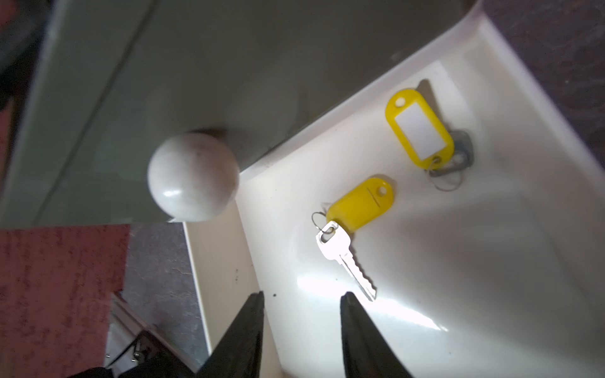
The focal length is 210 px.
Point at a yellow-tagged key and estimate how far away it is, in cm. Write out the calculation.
Position in the image: (364, 203)
Edges: (337, 223), (390, 185)
Apparent size = sqrt((390 - 337)**2 + (223 - 185)**2) = 65 px
Real size ~ 4.2 cm
Depth = focal length * real size / apparent size = 210 * 4.2 / 65 = 13.6 cm
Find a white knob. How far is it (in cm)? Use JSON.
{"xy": [194, 169], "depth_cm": 6.5}
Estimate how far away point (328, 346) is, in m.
0.154
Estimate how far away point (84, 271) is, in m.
0.530
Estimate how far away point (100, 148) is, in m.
0.065
